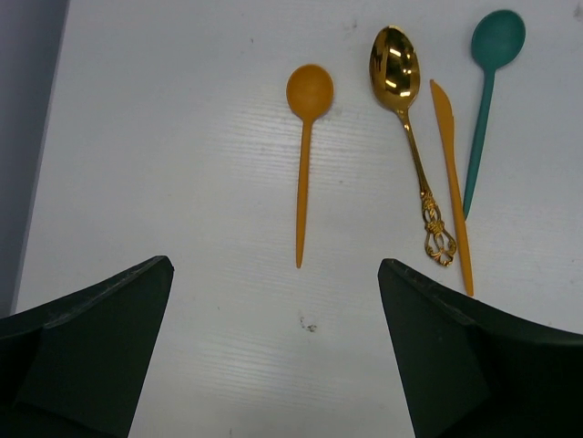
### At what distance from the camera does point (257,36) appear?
roughly 33.1 centimetres

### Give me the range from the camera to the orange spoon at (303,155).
roughly 31.5 centimetres

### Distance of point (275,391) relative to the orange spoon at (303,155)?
roughly 20.7 centimetres

